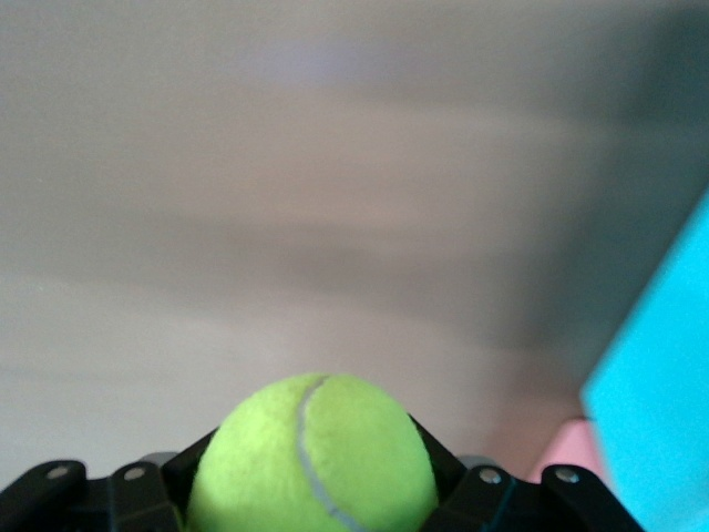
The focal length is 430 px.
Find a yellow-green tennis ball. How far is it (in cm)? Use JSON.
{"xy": [318, 453], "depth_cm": 10.5}
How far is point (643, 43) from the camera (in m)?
0.163
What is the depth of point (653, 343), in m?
0.226
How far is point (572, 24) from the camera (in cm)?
16.1
